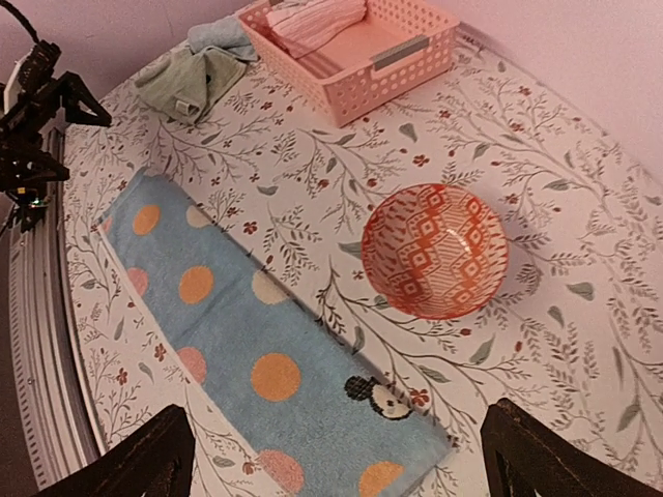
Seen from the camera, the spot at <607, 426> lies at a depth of twenty-two centimetres.
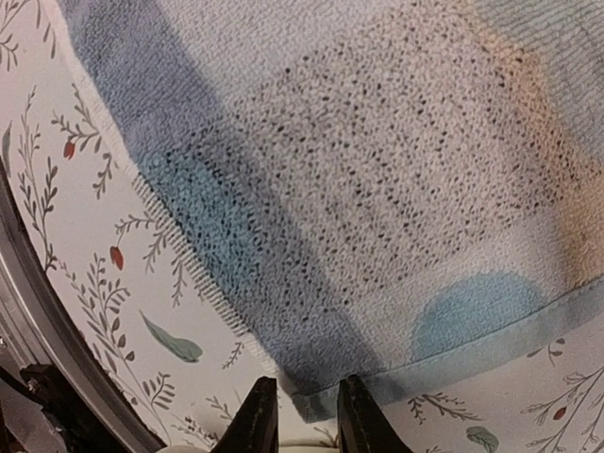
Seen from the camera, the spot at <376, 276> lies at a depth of eight centimetres.
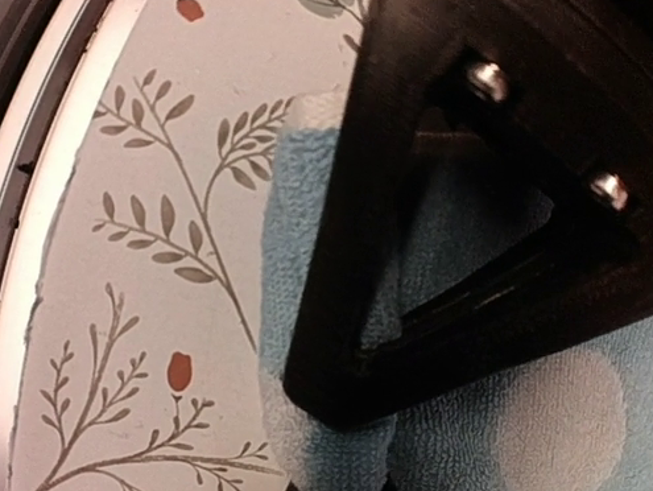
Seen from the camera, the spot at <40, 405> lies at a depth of eight centimetres.
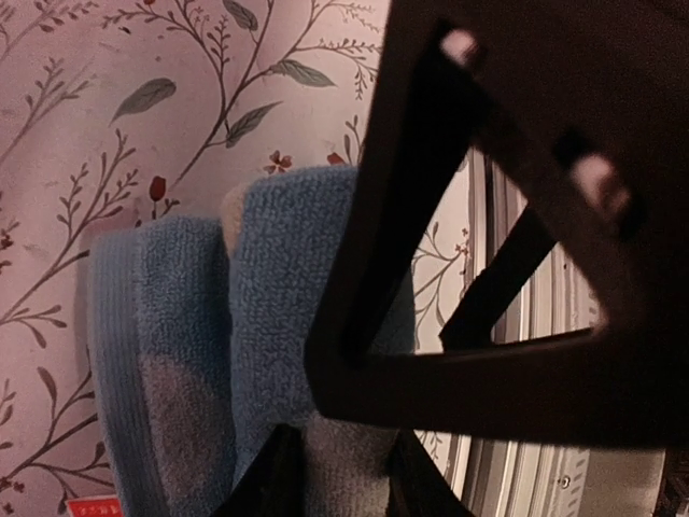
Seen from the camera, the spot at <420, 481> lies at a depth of six centimetres.
